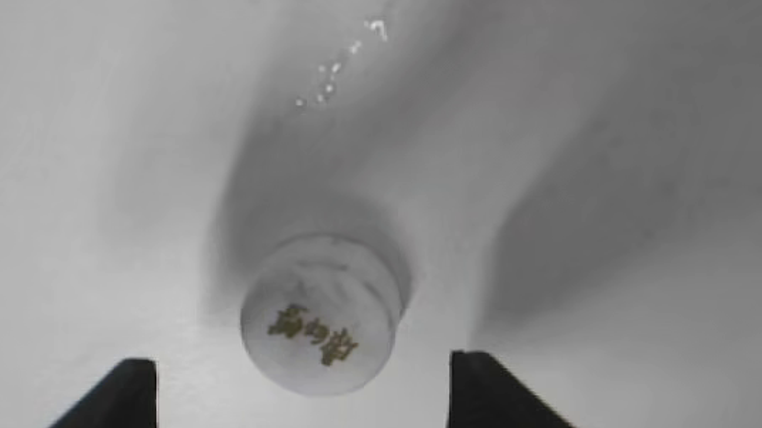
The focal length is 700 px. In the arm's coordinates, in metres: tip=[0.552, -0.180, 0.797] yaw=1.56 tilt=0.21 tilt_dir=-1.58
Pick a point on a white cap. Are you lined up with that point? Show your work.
White cap: at (322, 312)
Spot straight below the gripper: (313, 376)
Gap right in the image ≈ 0.002 m
Gap up in the image ≈ 0.014 m
Image right, in the arm's axes = (cos(yaw), sin(yaw)) = (cos(1.56), sin(1.56)) = (0.011, 1.000)
Image up, in the arm's axes = (-sin(yaw), cos(yaw)) = (-1.000, 0.011)
Move = gap right × image right + gap up × image up = 0.002 × (0.011, 1.000) + 0.014 × (-1.000, 0.011) = (-0.014, 0.002) m
Target = tip + move = (0.552, -0.180) + (-0.014, 0.002) = (0.538, -0.178) m
Length of the move = √((-0.014)² + 0.002²) = 0.014 m
Lined up (within 0.02 m)? 0.014 < 0.02, so yes
